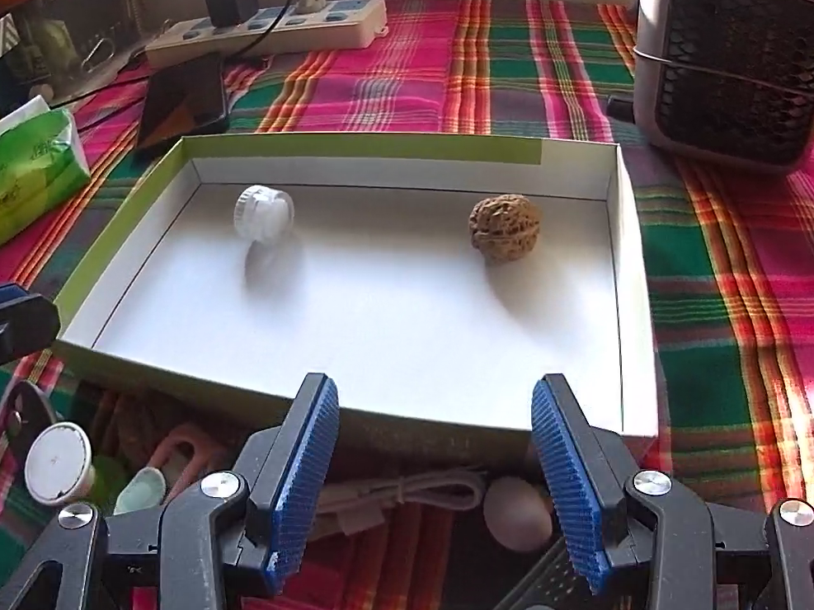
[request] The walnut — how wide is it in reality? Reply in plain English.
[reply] 1.2 inches
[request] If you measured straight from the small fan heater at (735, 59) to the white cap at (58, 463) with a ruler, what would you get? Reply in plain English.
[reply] Straight line: 13.7 inches.
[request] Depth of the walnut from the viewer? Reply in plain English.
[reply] Close to 8.1 inches.
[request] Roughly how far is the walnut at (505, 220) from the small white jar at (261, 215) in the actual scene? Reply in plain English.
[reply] That's roughly 4.4 inches.
